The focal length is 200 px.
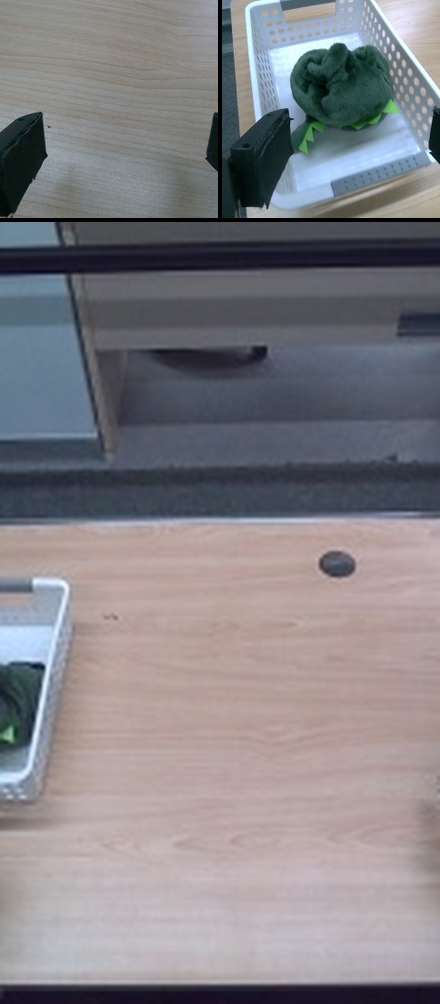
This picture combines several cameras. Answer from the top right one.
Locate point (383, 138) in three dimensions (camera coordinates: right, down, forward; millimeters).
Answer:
(65, 37, 241)

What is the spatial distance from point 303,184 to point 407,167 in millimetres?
119

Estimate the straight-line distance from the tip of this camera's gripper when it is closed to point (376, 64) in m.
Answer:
0.121

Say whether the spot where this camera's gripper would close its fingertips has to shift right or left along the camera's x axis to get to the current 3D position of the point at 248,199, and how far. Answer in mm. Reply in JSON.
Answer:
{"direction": "left", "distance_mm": 43}

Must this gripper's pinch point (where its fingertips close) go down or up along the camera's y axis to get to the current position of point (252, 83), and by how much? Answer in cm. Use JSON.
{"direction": "up", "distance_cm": 3.2}

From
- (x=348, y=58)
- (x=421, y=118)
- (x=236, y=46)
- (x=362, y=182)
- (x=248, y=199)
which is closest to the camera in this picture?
(x=248, y=199)

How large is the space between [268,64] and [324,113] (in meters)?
0.157

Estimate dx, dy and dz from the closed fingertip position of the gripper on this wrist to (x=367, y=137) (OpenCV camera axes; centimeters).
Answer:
(3.1, 2.8, 13.0)

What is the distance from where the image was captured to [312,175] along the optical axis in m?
0.222

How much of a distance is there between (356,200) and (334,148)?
6.2 centimetres

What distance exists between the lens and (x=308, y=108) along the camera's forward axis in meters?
0.191

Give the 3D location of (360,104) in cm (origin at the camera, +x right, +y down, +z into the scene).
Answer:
(2.8, -0.5, 18.3)

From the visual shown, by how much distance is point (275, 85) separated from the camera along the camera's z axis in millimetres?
284

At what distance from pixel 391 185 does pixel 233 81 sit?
1.058 metres

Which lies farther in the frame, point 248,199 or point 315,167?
point 315,167

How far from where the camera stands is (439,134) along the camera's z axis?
3.53 inches

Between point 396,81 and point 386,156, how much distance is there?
0.097m

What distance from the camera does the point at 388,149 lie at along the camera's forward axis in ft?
0.767

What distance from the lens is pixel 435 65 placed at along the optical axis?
1.006 feet

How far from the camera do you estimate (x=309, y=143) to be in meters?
0.241

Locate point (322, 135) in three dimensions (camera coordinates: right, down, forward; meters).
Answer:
(-0.010, 0.033, 0.246)

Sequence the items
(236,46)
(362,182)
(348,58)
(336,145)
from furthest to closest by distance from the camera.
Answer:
(236,46) > (336,145) > (348,58) > (362,182)

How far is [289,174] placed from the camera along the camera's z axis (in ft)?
0.719

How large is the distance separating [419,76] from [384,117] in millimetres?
73

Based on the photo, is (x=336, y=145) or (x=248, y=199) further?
(x=336, y=145)

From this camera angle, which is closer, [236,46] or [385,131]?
[385,131]

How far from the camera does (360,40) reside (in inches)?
13.03
